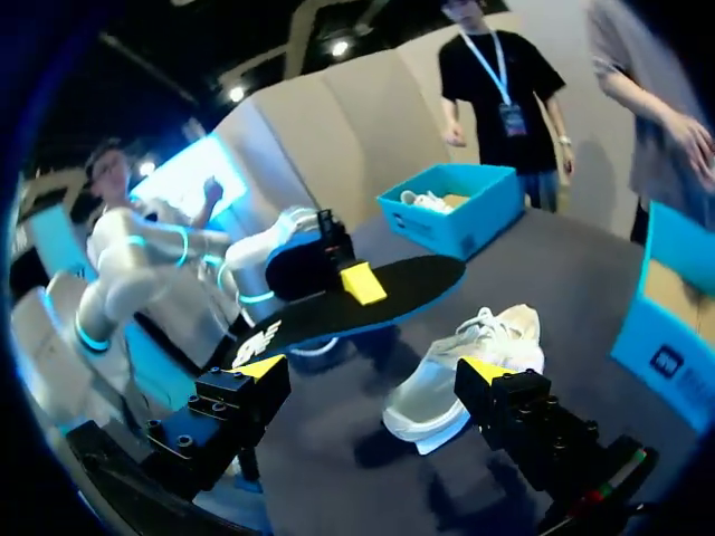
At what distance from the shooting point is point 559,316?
32.5 cm

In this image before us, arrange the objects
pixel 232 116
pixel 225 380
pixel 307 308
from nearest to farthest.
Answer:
1. pixel 225 380
2. pixel 307 308
3. pixel 232 116

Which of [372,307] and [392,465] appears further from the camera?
[392,465]

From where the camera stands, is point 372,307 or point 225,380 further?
point 372,307

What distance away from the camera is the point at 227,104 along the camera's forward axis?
11.357 feet

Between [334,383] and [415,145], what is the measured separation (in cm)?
222.6

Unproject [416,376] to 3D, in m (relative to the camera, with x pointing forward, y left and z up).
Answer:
(0.298, -0.059, -0.141)

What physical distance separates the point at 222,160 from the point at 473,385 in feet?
6.851

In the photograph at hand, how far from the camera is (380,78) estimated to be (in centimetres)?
165.0

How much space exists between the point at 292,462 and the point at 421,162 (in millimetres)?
2417

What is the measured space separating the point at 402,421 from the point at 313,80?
2.302 meters

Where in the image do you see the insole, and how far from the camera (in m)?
(354,306), 0.190 m

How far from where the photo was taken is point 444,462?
24.5 cm

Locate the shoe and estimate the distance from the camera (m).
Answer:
[434,391], 0.290 m

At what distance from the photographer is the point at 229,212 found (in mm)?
1672

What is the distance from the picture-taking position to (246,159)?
5.159ft

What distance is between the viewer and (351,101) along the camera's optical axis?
1687mm

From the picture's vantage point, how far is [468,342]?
294 millimetres

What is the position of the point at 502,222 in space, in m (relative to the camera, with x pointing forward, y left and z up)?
(0.567, -0.354, 0.142)
